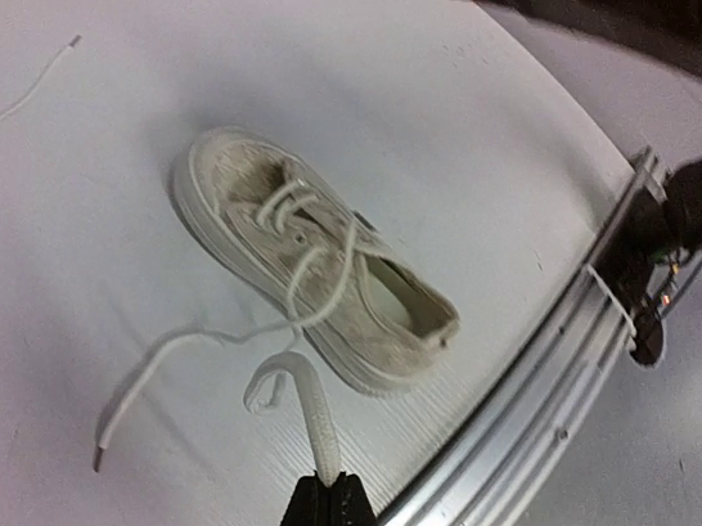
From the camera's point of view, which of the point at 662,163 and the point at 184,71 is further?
the point at 662,163

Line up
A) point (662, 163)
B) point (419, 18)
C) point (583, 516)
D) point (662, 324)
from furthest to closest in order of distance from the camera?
point (662, 163), point (419, 18), point (662, 324), point (583, 516)

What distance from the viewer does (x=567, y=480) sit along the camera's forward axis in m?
0.329

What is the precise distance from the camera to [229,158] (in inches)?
11.85

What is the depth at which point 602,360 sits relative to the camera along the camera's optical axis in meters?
0.388

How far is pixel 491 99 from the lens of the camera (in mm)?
492

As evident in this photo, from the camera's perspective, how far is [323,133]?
0.395 m

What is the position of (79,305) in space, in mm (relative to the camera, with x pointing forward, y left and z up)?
(276, 198, -31)

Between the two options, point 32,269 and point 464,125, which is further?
point 464,125

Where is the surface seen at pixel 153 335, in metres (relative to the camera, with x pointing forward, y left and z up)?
(0.287, 0.140, -0.051)

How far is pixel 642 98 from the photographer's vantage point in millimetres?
514

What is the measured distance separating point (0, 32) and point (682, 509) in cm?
95.3

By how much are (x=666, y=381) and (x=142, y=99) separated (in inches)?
24.89

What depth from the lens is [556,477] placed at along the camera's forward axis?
1.071ft

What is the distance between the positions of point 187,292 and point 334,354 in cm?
11.7

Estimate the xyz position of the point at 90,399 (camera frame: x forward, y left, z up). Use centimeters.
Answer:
(25.6, 18.0, -9.5)

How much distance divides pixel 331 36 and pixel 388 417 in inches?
15.68

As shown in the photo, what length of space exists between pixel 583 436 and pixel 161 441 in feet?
1.177

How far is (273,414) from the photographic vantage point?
0.962ft

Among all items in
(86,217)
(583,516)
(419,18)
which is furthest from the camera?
(419,18)

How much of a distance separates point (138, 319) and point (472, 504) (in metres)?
0.290

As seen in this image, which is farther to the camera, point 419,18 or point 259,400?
point 419,18

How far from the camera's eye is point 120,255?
0.979 feet
